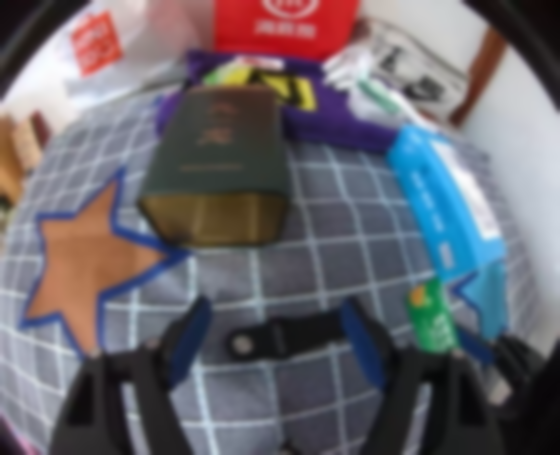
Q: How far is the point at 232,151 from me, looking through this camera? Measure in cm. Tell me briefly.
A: Around 10.2 centimetres.
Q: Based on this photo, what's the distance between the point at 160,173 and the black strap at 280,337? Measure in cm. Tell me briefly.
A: Looks like 11.4 centimetres.
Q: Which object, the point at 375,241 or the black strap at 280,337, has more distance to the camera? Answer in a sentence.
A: The point at 375,241, it's more distant.
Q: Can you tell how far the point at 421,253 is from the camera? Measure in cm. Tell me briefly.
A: Approximately 16.7 centimetres.
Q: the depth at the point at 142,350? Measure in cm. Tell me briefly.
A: 6.3 centimetres.
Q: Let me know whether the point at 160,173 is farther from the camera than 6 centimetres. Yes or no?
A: yes
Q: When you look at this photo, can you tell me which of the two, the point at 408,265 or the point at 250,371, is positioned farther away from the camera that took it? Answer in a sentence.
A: The point at 408,265 is more distant.
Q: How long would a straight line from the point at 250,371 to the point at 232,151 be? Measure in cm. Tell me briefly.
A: About 12.4 centimetres apart.
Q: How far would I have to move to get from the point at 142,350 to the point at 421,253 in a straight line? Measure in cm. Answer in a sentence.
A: I get 21.4 centimetres.
